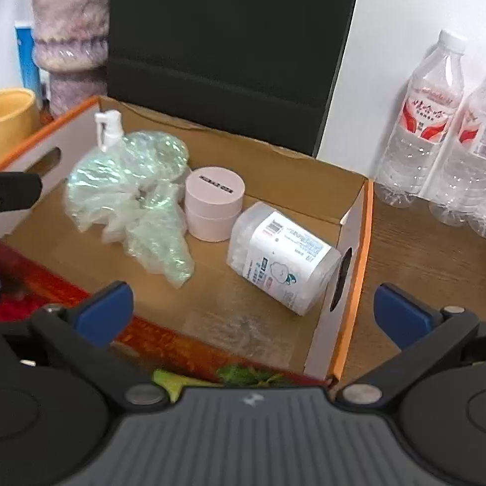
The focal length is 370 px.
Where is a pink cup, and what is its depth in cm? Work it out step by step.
Pixel: (214, 190)
Opposite edges: (211, 242), (216, 167)
Size in pixels = √((216 − 211)² + (242 − 167)²) = 75 px
True size ≈ 7.2 cm
Distance = focal length × true size ÷ size in pixels = 370 × 7.2 ÷ 75 = 35.5 cm
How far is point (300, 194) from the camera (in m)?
0.39
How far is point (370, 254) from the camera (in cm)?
37.9
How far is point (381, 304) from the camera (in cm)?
12.2
